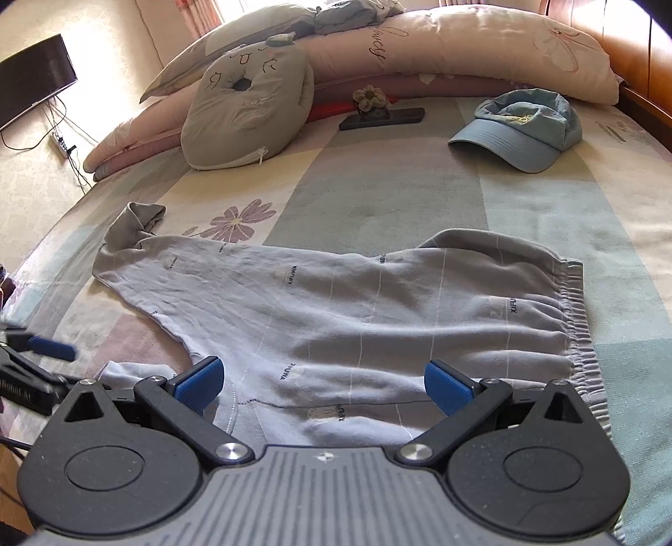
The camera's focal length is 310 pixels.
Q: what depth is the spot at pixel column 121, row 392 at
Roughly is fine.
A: 8 cm
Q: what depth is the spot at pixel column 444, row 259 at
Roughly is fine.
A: 24 cm
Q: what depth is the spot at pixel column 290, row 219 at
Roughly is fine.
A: 37 cm
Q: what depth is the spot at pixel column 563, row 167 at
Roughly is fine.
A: 31 cm
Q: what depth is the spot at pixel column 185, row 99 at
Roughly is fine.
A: 75 cm
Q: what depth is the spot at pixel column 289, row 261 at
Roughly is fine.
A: 30 cm
